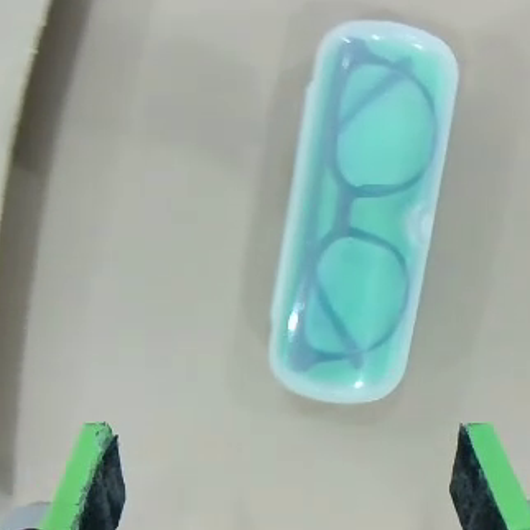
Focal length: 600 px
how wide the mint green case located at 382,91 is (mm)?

61 mm

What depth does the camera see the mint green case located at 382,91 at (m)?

0.233 m

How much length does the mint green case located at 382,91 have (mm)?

164 mm

